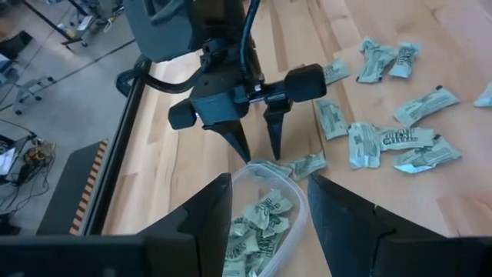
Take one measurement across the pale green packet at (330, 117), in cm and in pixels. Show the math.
True size ≈ 2.8 cm
Edge pixels: (320, 121), (342, 113)
Size in the image = sqrt((342 - 320)^2 + (121 - 113)^2) = 23 px
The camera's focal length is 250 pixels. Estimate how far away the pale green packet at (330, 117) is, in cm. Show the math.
Depth = focal length * true size / size in the image = 250 * 2.8 / 23 = 30.4 cm
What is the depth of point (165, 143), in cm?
43.3
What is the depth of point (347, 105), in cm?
31.4
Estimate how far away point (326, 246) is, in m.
0.087
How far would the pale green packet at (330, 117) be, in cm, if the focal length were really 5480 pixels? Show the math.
Depth = focal length * true size / size in the image = 5480 * 2.8 / 23 = 667.1 cm
